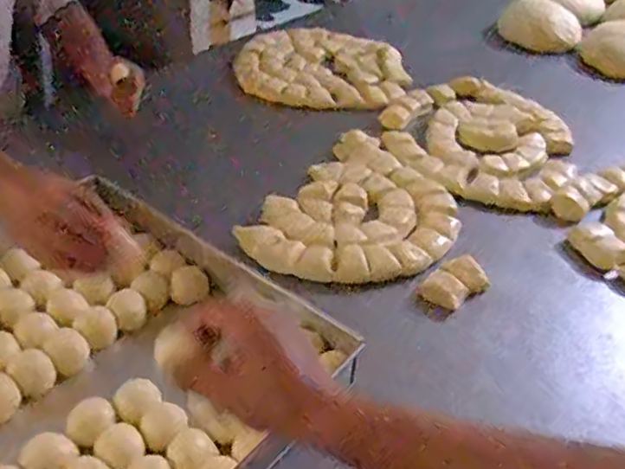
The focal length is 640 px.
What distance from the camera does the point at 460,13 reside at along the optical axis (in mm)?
1556

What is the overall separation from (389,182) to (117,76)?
41.4cm

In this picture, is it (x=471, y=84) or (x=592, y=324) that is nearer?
(x=592, y=324)

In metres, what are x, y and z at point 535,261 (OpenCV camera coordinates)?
(0.268, 0.033, 0.763)

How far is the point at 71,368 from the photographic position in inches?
24.21

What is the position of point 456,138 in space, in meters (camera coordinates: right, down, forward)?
(0.214, -0.142, 0.946)

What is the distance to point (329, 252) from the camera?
0.74m

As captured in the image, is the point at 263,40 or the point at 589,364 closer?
the point at 589,364

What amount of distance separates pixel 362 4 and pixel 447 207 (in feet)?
3.26

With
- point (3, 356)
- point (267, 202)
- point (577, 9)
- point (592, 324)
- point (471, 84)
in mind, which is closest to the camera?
point (3, 356)

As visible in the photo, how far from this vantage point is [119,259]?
2.303 ft

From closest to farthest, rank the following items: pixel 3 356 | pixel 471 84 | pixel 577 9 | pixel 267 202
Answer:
pixel 3 356
pixel 267 202
pixel 471 84
pixel 577 9

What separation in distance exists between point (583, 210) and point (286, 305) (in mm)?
433

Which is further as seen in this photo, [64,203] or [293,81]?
[293,81]

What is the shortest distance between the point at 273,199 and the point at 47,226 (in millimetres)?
268

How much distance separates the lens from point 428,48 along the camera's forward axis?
1663 mm

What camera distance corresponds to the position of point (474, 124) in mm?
979

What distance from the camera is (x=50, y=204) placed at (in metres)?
0.74

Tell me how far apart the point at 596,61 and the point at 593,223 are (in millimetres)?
623

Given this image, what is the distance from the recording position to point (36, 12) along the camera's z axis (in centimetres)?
97.0

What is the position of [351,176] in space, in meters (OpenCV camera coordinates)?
(0.053, -0.079, 0.876)

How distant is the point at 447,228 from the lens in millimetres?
788

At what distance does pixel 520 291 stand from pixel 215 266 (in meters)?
0.35
